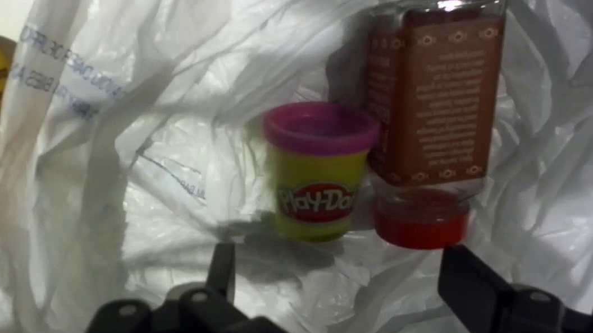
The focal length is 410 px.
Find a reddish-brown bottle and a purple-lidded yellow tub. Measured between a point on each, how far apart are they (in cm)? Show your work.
Reddish-brown bottle: pixel (435, 105), depth ≈ 16.4 cm
Purple-lidded yellow tub: pixel (316, 174), depth ≈ 17.2 cm
Gap in the image plane ≈ 5.3 cm
Depth gap = 17.2 − 16.4 = 0.8 cm
Total distance = √(gap in the image plane² + depth gap²) = √(5.3² + 0.8²) = 5.4 cm
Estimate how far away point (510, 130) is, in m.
0.209
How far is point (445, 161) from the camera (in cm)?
17.5
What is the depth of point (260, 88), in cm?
19.4
